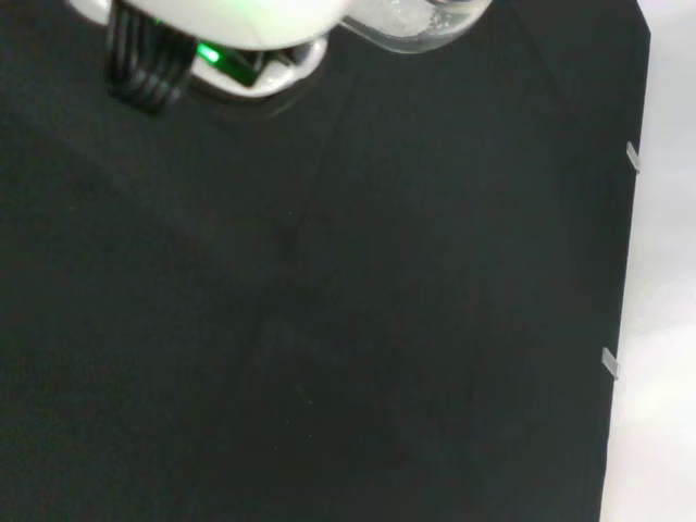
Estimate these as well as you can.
1. Can you tell how far the point at [42, 375] is from the camera? Report lengths in centimetres.
28.2 centimetres
2. Compute the norm of the vector from the point at [41, 210] to the point at [218, 492]. Report lengths in centimetres.
16.4 centimetres
3. Guess how far the point at [201, 188] is from the lens. Report lengths in centimetres.
35.2 centimetres
